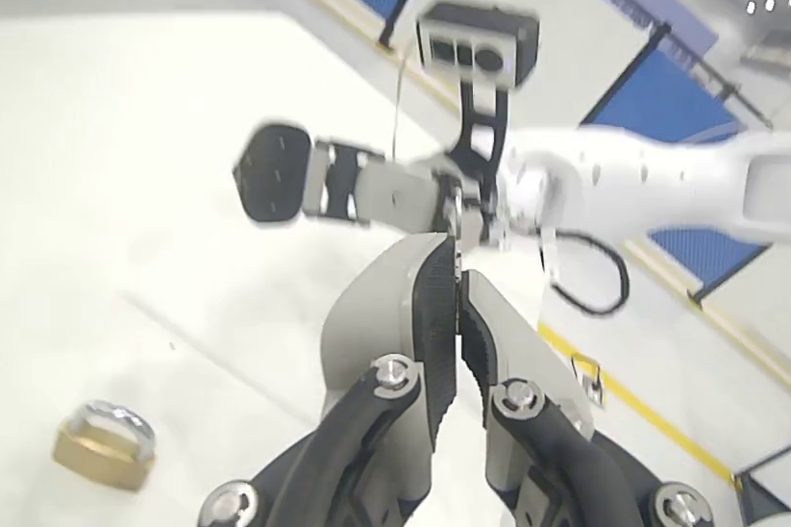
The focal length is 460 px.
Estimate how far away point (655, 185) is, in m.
0.387
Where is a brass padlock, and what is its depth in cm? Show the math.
Pixel: (107, 444)
Endpoints: (60, 428), (155, 460)
Size in the image = √((155 - 60)² + (460 - 428)²) = 100 px
Actual size ≈ 4.4 cm
Distance from the camera = focal length · actual size / size in the image = 460 · 4.4 / 100 = 20.2 cm
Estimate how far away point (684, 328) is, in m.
3.228
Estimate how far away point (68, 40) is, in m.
0.403
